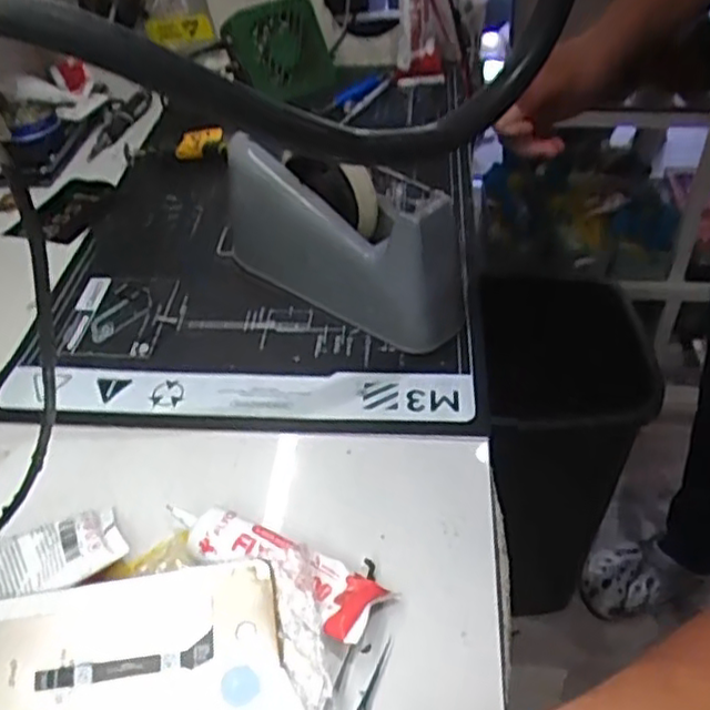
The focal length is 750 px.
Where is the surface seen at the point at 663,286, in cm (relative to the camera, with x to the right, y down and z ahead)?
(57.6, -12.7, 139.2)

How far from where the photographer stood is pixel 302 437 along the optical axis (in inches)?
18.83

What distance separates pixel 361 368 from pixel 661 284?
104.9 centimetres

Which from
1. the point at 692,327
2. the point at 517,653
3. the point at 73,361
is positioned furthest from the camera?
the point at 692,327

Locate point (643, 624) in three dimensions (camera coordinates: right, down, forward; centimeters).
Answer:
(44.1, 41.0, 113.8)

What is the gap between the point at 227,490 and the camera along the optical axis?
17.93 inches

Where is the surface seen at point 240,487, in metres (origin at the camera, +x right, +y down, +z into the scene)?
(-0.070, 0.081, 0.457)

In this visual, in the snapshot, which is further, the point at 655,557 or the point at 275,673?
the point at 655,557

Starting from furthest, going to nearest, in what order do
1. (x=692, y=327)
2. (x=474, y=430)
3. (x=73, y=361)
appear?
1. (x=692, y=327)
2. (x=73, y=361)
3. (x=474, y=430)

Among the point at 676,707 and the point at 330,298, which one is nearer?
the point at 676,707

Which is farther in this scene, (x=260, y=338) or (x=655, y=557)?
(x=655, y=557)

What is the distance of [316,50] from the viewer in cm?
81.9

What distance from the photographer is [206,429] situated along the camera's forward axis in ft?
1.610

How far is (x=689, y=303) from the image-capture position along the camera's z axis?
142.1cm

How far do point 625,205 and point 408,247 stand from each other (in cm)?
112.3

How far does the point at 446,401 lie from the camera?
0.494 meters

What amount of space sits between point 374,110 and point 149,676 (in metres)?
0.691

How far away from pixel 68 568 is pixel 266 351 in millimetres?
214

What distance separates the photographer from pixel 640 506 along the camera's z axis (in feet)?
4.486

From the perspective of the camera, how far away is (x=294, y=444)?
0.473 meters

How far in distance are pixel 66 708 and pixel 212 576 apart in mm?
85

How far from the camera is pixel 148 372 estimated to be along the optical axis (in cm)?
52.8

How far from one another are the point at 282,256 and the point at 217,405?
13.7 centimetres
